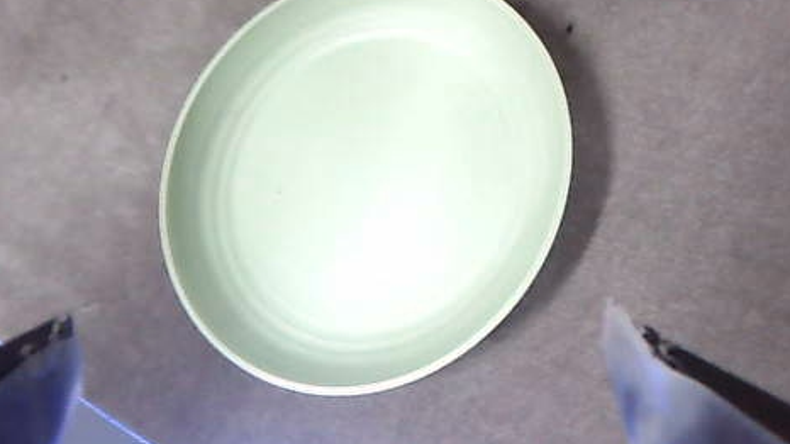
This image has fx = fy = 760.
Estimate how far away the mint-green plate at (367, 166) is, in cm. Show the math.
Real span: about 19.3 cm
Edge pixels: (207, 338), (522, 22)
Span in the image = sqrt((522 - 207)^2 + (338 - 22)^2) = 446 px
Distance = focal length * real span / span in the image = 760 * 19.3 / 446 = 32.9 cm
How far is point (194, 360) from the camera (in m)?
0.369
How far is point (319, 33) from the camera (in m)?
0.378
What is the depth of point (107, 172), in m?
0.425
